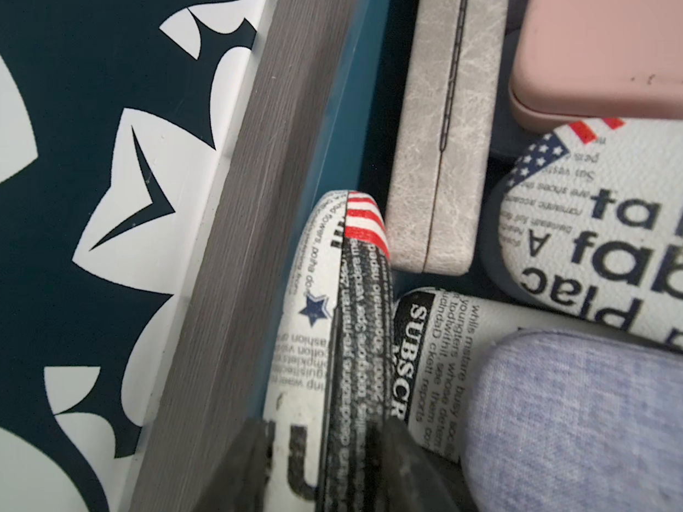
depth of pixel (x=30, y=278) The camera is 0.208 metres from pixel (x=30, y=278).
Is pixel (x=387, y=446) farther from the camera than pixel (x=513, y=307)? nope
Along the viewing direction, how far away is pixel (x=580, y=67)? The camera is 0.119 metres from pixel (x=580, y=67).
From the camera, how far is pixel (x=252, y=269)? The camera is 0.255 metres from pixel (x=252, y=269).
